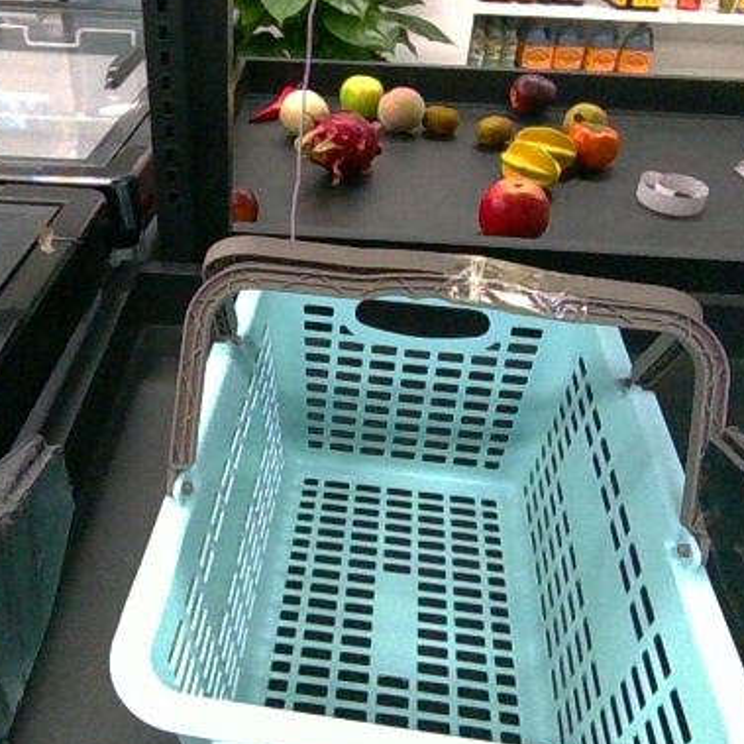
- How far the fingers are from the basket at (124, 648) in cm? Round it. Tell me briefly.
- About 31cm from the basket at (124, 648).
